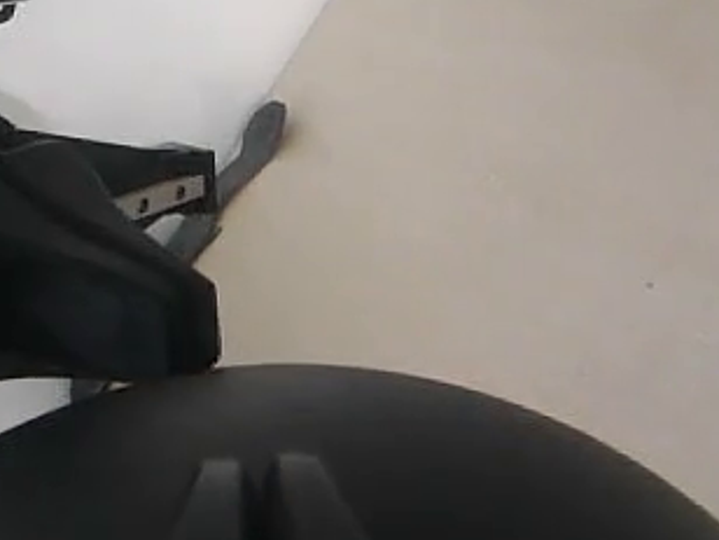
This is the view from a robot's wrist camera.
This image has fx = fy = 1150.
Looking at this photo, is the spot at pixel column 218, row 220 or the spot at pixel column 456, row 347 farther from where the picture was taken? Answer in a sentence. The more distant is the spot at pixel column 218, row 220.
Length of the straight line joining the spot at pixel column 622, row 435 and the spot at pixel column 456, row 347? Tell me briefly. 14.0 centimetres
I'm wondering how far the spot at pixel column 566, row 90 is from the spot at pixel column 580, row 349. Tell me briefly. 19.4 centimetres or so.
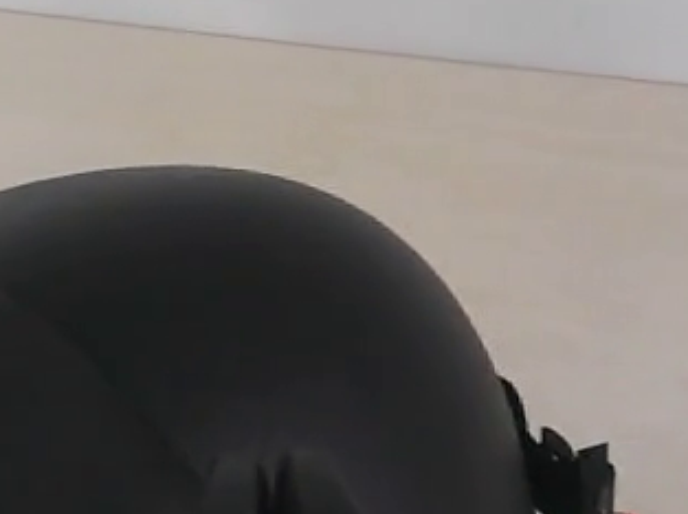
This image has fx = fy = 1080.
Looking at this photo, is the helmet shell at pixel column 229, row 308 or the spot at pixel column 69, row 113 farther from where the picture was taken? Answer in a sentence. The more distant is the spot at pixel column 69, row 113.
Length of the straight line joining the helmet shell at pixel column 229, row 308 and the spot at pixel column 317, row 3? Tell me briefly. 58.4 centimetres
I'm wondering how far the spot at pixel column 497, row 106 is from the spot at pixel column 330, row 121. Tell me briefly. 12.2 centimetres or so.
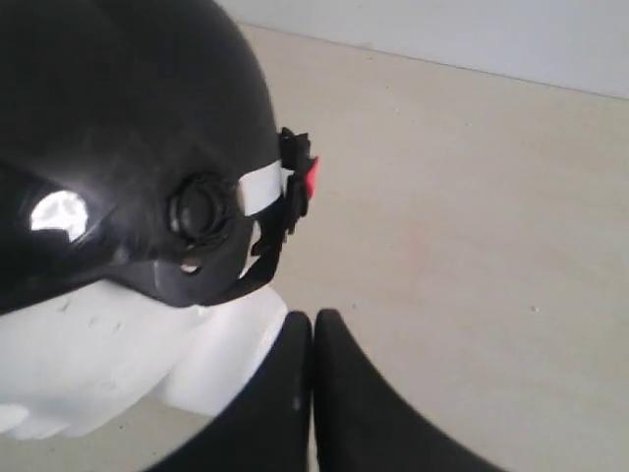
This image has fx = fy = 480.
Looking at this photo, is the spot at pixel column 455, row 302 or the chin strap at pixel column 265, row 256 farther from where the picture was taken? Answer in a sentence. The more distant is the spot at pixel column 455, row 302.
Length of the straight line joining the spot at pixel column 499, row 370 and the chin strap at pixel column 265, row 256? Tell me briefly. 32.8 centimetres
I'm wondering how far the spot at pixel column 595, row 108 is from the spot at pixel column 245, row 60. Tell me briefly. 53.4 centimetres or so.
